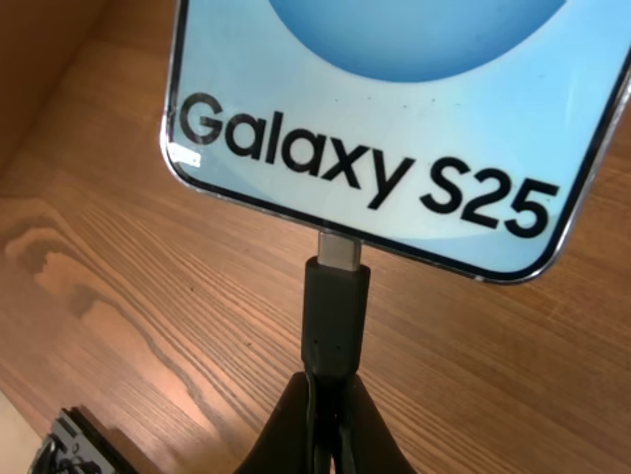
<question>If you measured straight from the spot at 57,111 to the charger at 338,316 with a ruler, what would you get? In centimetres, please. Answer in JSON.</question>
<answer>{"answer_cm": 80.3}</answer>
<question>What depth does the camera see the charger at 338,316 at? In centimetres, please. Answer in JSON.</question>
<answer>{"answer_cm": 8.5}</answer>
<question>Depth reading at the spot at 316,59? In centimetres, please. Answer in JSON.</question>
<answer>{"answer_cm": 6.4}</answer>
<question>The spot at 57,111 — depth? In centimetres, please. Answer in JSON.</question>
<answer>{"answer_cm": 71.9}</answer>
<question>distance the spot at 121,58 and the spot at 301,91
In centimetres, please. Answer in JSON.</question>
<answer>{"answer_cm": 74.9}</answer>
